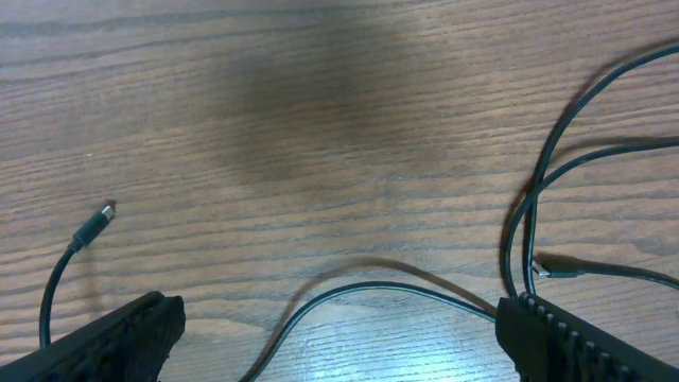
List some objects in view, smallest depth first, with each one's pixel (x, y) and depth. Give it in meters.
- black USB cable: [549, 265], 0.215 m
- black USB cable: [99, 221], 0.223 m

